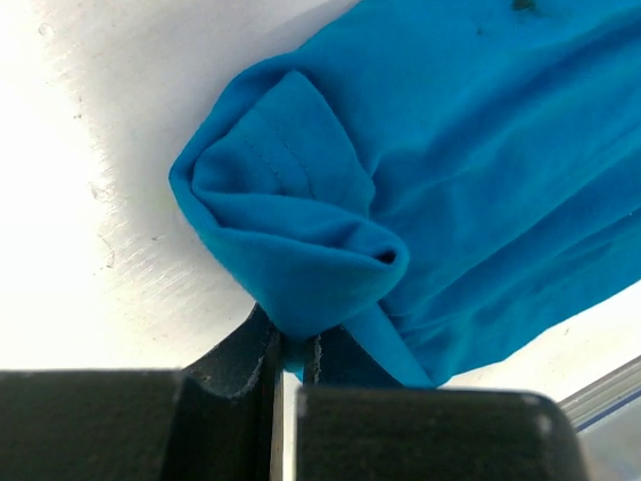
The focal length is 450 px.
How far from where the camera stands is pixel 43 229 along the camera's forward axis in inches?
4.57

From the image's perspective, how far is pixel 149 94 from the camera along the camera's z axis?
104 millimetres

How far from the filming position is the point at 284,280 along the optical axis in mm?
108

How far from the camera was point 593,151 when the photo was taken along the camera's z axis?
150mm

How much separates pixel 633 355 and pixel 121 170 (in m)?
0.373

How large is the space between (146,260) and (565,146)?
137mm

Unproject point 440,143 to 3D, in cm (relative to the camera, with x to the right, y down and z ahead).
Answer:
(3.4, -2.8, 12.8)

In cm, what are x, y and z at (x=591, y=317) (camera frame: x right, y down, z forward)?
(16.1, 4.6, 26.2)

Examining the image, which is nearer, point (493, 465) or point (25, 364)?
point (493, 465)

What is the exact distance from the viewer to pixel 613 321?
27.8 cm

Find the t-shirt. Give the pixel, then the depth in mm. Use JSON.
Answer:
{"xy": [300, 252], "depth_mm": 107}

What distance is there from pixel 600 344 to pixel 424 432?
0.324 m

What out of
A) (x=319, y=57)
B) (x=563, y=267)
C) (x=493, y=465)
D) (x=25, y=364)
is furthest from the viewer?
(x=563, y=267)

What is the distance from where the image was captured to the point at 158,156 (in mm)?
114

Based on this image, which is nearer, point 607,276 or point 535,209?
point 535,209

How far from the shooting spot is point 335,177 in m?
0.121

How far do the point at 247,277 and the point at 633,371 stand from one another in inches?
14.50

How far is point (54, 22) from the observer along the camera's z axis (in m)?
0.089
